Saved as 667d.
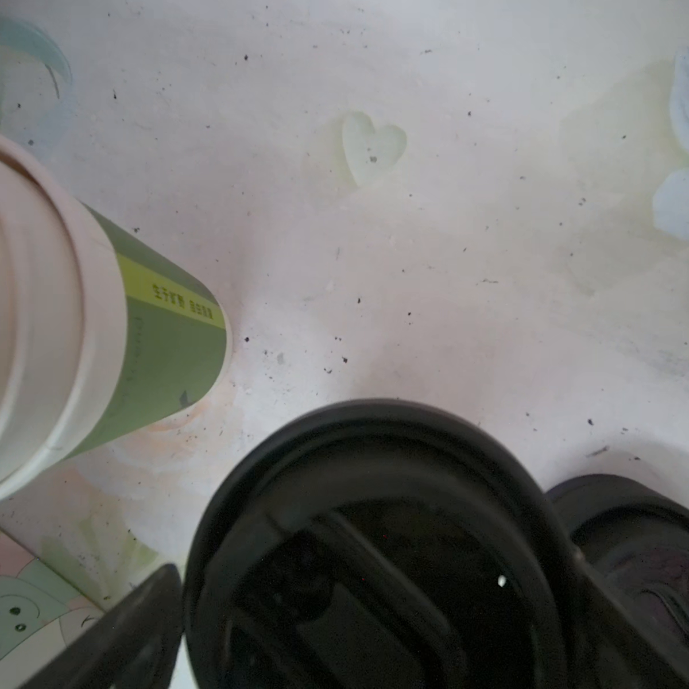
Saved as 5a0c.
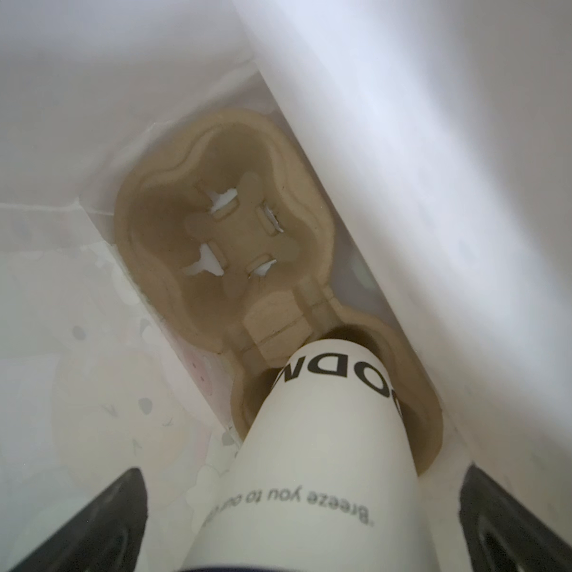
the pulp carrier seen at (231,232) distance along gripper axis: 12.4 cm
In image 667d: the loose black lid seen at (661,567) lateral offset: right: 11.5 cm
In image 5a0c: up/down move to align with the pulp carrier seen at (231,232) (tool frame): up: 3.7 cm
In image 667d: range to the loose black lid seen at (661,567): 15.2 cm
